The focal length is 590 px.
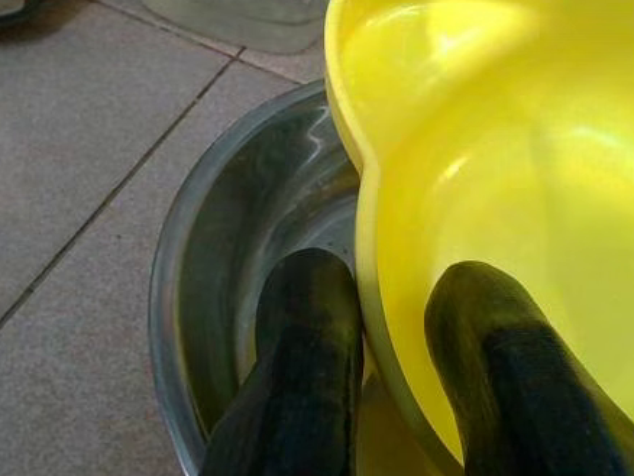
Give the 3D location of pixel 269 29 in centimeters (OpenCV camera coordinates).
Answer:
(-1.8, -7.8, 22.2)

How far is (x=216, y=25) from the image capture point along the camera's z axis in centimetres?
22.2

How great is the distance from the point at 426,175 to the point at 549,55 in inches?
1.60

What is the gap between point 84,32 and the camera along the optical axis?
219 mm

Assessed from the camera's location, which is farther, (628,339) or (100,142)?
(100,142)

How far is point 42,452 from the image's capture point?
13.1cm

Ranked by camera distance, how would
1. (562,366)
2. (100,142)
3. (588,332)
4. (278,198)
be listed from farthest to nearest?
(100,142)
(278,198)
(588,332)
(562,366)

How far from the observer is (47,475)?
0.128 metres

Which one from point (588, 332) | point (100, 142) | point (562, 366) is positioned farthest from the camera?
point (100, 142)

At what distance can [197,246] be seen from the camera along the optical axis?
139 mm

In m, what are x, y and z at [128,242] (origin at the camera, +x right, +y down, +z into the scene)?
(-0.053, 0.001, 0.168)

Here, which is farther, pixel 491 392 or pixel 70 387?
pixel 70 387

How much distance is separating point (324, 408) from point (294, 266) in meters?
0.031

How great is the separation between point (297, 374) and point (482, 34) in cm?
9.9

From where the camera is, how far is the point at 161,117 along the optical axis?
20.1 centimetres

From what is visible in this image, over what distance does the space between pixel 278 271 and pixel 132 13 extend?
0.176 m

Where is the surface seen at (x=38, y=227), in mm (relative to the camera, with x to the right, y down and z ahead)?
(-77, -3, 167)

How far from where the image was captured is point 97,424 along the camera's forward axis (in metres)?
0.136

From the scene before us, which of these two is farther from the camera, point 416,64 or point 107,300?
point 107,300

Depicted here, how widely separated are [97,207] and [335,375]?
13.0cm

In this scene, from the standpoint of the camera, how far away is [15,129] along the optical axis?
0.613 ft

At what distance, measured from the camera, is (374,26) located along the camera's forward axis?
126mm
